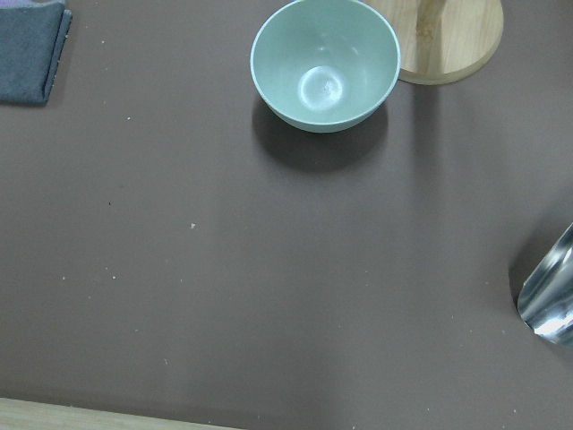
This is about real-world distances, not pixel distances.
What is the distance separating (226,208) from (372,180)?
5.59 inches

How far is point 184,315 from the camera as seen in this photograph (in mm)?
379

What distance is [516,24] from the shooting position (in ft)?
1.396

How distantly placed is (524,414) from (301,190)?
0.266 metres

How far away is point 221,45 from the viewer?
0.447 m

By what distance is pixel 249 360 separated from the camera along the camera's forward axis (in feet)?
1.195

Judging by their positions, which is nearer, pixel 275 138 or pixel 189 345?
pixel 189 345

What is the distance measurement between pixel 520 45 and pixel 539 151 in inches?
4.59

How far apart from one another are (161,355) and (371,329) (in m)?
0.188

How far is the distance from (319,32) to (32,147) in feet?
1.050

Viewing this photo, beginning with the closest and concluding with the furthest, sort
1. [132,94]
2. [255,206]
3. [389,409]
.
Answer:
[389,409], [255,206], [132,94]

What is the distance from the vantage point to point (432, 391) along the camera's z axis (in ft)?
1.135

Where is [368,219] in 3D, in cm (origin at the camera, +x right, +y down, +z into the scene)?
(7.5, 0.5, 38.7)

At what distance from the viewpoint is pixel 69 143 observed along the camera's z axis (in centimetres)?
43.2

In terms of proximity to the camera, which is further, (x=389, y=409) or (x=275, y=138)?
(x=275, y=138)

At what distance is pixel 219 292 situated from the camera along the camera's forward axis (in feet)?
1.251

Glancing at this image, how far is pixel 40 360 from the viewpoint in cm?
38.0

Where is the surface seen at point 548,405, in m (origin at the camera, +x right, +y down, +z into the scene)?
(0.213, 0.157, 0.336)

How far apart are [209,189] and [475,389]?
0.295 meters

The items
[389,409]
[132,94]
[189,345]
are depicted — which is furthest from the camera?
[132,94]

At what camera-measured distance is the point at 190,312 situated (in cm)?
37.9

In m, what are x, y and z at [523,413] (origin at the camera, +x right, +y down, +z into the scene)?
(0.192, 0.163, 0.336)
